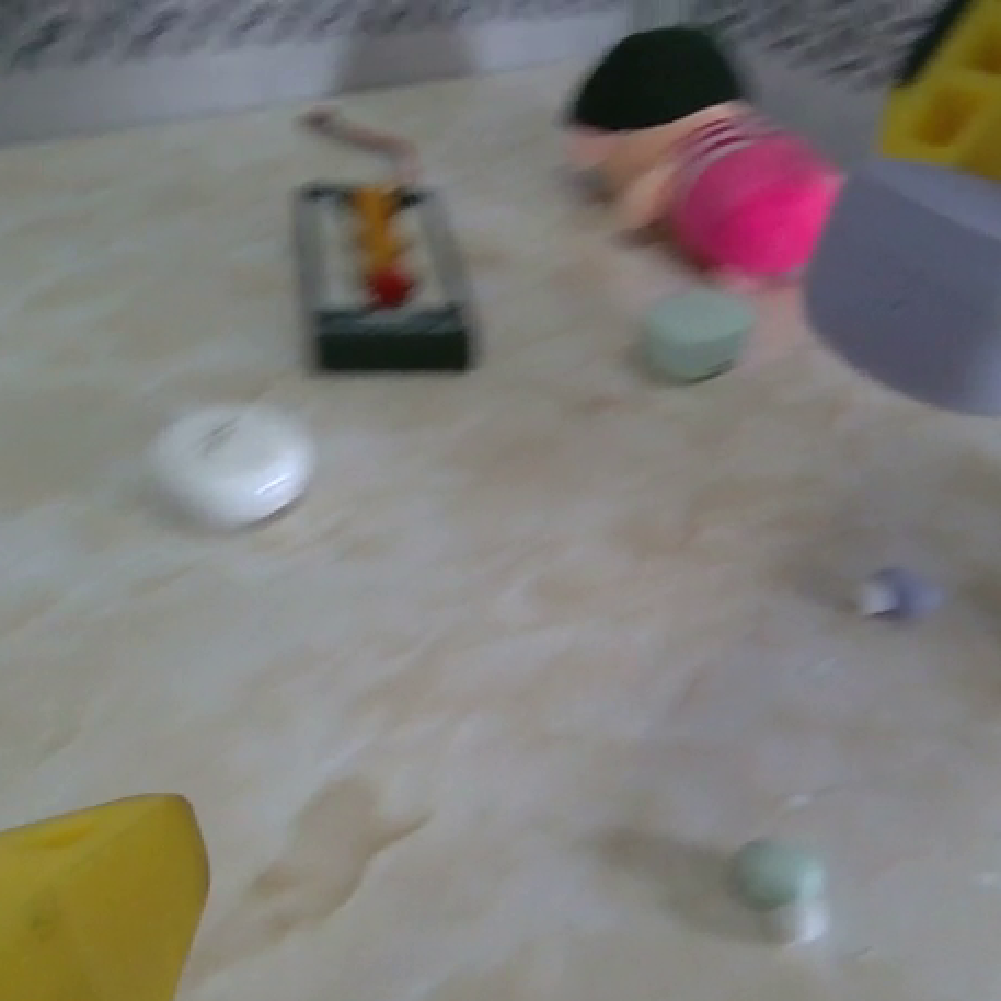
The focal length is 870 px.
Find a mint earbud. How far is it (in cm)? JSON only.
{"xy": [780, 881], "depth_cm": 21.5}
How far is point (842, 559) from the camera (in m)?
0.326
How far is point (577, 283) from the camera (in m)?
0.448
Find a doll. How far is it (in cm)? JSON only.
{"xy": [719, 176], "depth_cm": 44.8}
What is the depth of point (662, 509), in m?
0.330
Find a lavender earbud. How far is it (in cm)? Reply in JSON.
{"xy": [894, 590], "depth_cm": 30.2}
